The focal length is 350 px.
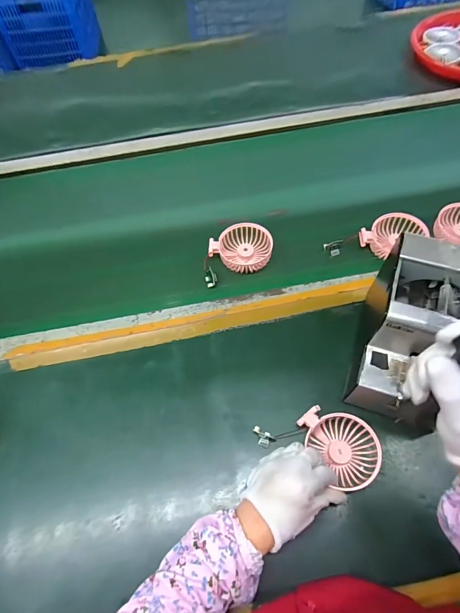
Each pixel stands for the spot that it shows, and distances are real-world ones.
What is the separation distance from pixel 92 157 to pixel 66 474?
646mm

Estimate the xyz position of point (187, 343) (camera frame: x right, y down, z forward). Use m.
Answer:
(-0.064, 0.061, 0.518)

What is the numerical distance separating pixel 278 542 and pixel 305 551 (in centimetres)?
6.0

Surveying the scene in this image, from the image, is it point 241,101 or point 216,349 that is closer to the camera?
point 216,349

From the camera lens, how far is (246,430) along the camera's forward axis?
0.446m

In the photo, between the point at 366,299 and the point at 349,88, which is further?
the point at 349,88

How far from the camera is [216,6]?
82.38 inches

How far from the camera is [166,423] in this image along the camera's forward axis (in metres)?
0.458

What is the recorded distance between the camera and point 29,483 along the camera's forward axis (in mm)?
432

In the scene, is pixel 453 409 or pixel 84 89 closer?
pixel 453 409

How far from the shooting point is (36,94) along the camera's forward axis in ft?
2.907

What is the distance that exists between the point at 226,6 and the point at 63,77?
64.12 inches

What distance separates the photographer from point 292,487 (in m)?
0.335

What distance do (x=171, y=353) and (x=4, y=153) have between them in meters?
0.629

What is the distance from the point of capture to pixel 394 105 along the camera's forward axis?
0.791m

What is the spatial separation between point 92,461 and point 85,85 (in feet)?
2.944

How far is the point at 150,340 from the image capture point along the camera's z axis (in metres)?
0.528

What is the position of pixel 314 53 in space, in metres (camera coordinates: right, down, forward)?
(0.211, -0.610, 0.928)

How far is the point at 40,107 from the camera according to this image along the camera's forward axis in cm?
86.6

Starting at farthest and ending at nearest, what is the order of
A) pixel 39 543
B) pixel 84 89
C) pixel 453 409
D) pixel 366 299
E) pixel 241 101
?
1. pixel 84 89
2. pixel 241 101
3. pixel 366 299
4. pixel 39 543
5. pixel 453 409

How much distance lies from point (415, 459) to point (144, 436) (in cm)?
35.4

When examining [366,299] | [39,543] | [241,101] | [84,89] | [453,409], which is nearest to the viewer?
[453,409]

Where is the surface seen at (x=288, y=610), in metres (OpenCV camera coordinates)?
(0.051, 0.267, 0.270)
